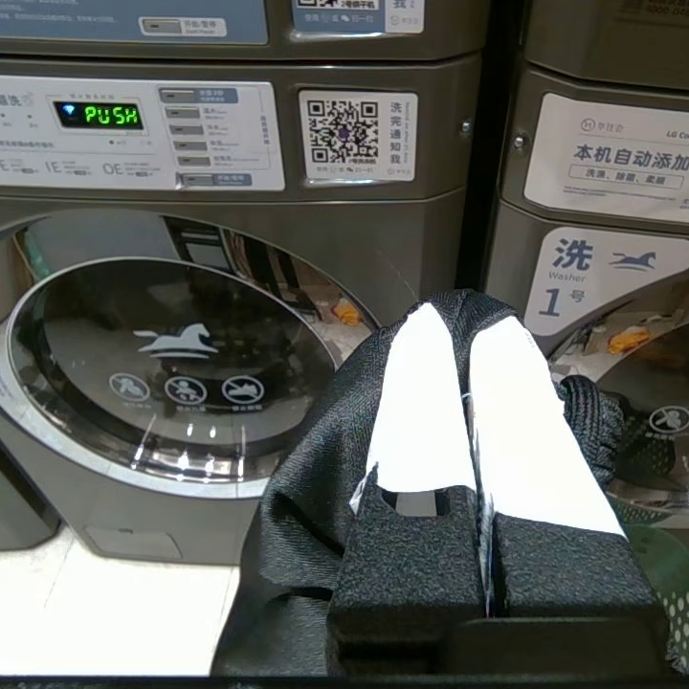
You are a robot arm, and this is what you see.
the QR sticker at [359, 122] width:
0.10 meters
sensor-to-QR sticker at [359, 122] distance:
0.54 meters
